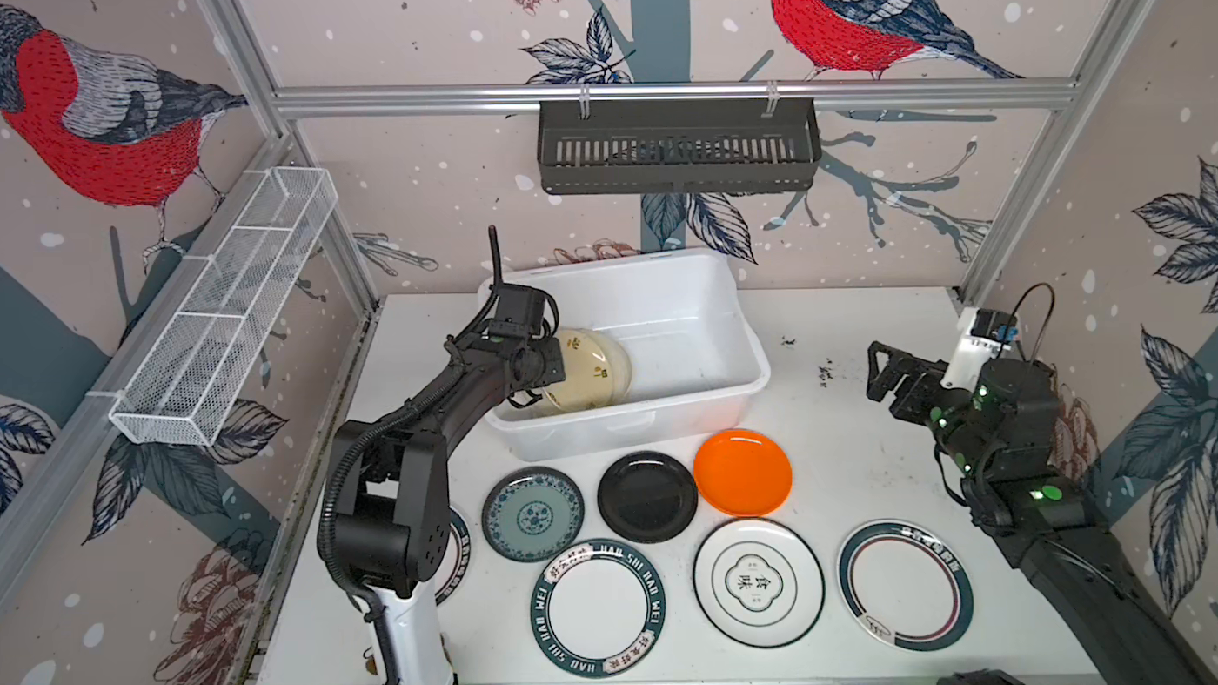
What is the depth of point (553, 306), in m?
0.83
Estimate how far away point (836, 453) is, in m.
1.01
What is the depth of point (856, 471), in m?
1.00
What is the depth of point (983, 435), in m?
0.59
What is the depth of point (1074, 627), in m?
0.50
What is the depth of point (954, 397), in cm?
66.5
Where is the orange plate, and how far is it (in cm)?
(740, 471), 97.8 cm
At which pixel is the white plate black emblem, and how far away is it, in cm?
(758, 582), 87.5 cm
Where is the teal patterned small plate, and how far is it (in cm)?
(551, 529), 92.8 cm
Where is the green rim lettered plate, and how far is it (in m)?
(598, 597), 0.860 m
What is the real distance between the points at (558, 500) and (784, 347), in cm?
50.3
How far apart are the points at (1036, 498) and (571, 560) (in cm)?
58.3
